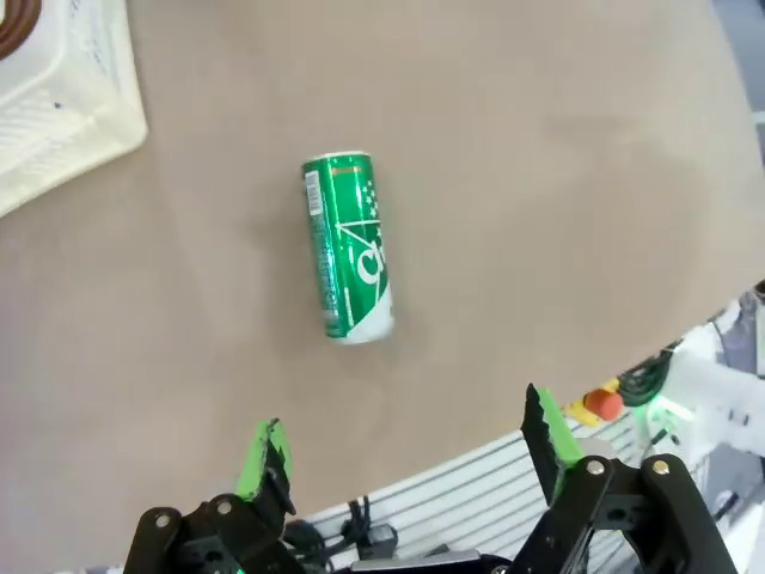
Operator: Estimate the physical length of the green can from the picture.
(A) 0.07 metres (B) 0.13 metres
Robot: (B)
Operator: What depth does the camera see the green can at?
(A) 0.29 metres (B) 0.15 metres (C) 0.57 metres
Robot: (A)
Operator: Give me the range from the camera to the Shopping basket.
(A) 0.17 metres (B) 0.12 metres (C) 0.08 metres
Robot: (A)
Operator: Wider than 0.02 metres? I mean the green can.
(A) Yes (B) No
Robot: (A)
